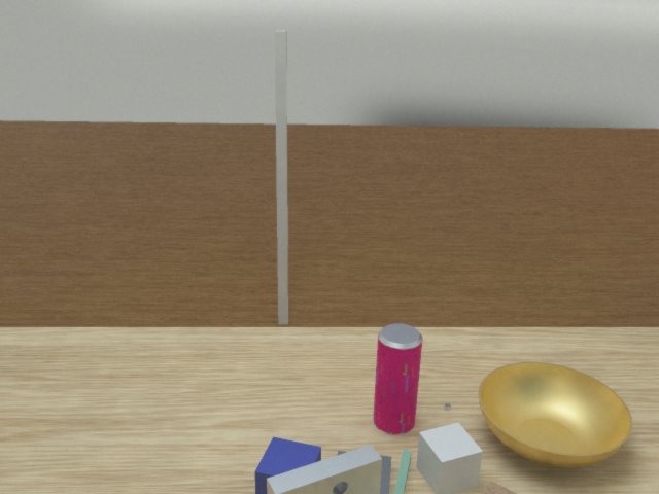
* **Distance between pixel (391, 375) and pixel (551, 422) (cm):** 23.0
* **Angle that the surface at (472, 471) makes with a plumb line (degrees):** 0
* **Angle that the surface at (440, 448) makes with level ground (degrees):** 1
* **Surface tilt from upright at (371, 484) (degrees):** 0
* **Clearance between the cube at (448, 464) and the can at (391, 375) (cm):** 5.2
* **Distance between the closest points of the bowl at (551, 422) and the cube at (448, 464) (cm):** 3.5
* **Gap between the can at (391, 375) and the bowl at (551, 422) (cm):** 7.3
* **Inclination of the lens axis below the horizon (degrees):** 25
